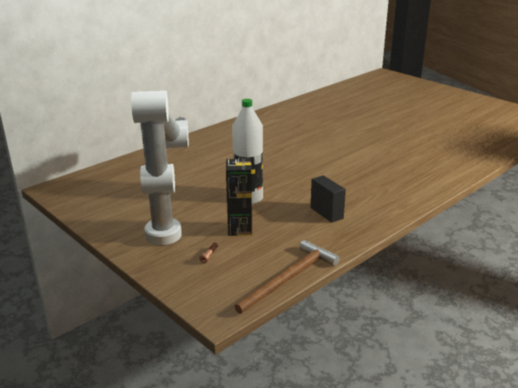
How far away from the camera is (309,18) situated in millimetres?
2531

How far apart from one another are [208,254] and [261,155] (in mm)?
370

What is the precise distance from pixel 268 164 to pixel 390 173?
0.406 metres

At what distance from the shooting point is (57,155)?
1.954 metres

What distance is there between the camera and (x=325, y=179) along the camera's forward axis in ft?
5.707

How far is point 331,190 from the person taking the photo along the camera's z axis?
5.524 feet

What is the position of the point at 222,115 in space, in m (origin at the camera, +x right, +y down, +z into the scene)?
(-0.145, -0.310, 2.384)

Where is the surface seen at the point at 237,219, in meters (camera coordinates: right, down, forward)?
(-0.058, 0.069, 1.638)

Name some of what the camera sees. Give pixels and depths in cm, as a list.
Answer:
- bottle (250, 145): 172.6 cm

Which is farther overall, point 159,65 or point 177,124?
point 159,65

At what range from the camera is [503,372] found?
2.043 meters

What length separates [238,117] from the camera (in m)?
1.720

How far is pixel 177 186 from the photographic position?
1.920 metres

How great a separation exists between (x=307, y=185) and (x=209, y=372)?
2.363ft

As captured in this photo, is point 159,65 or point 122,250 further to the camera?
point 159,65

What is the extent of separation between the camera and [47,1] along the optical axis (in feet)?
5.760

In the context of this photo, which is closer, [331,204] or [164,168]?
[164,168]

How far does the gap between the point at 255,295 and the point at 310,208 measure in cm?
47.0
